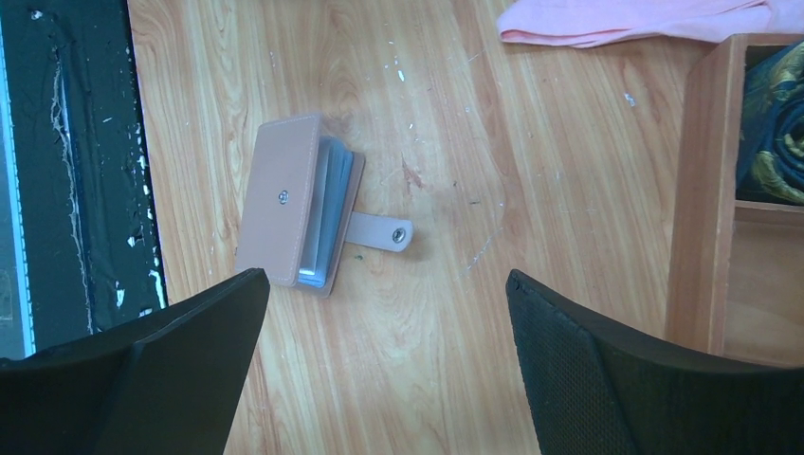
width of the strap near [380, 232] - 2.2 cm
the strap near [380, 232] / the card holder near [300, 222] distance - 5.6 cm
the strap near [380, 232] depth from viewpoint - 27.1 cm
